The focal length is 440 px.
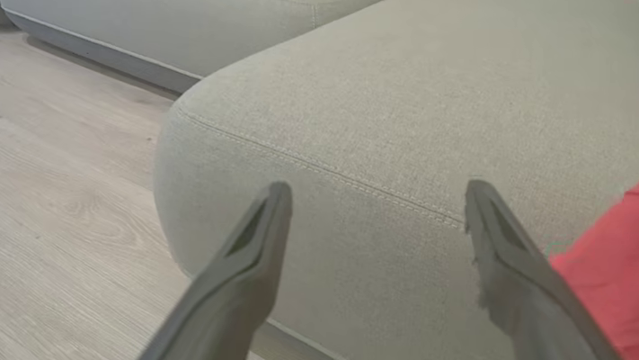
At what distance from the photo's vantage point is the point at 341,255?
1.427 ft

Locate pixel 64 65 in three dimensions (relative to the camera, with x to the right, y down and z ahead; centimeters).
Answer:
(-74.1, -33.9, 137.1)

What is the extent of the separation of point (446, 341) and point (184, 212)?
0.333m

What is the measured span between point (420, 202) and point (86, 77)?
1.223 m

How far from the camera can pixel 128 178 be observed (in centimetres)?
96.4

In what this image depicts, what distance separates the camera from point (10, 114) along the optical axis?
45.08 inches

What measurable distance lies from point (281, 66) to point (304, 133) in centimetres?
14.3

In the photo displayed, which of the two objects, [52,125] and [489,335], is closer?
[489,335]

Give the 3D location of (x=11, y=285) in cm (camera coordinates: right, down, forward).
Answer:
(-46.7, 15.9, 75.1)

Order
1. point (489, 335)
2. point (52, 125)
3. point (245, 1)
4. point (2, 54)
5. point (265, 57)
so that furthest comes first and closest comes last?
1. point (2, 54)
2. point (52, 125)
3. point (245, 1)
4. point (265, 57)
5. point (489, 335)

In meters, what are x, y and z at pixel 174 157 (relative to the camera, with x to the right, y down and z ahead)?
(-0.164, -0.028, 0.534)

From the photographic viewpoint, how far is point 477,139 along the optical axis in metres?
0.412

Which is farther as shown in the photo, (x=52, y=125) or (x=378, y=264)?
(x=52, y=125)

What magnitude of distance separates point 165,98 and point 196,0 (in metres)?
0.332

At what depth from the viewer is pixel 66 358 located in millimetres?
655

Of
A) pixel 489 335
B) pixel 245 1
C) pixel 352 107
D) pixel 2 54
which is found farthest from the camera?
pixel 2 54

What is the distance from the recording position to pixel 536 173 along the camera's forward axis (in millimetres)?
375

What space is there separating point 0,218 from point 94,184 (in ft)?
0.517

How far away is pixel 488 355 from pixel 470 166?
0.171 m

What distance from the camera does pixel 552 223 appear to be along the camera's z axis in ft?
1.146

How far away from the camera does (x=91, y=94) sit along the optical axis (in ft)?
4.057

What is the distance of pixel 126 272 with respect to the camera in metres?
0.772

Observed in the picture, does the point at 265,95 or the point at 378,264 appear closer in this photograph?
the point at 378,264
